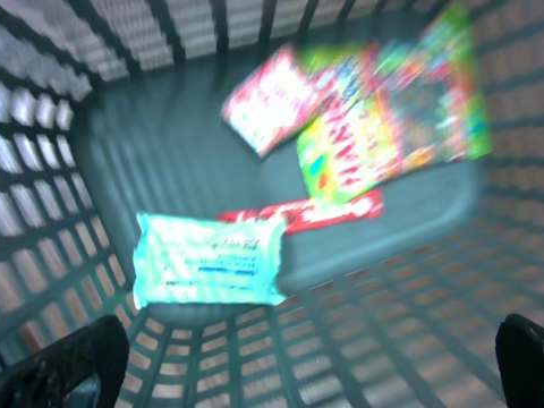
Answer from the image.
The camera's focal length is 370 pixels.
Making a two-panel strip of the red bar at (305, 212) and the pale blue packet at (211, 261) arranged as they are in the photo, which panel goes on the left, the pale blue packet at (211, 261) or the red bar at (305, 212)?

The pale blue packet

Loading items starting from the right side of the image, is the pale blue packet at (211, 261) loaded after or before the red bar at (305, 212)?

After

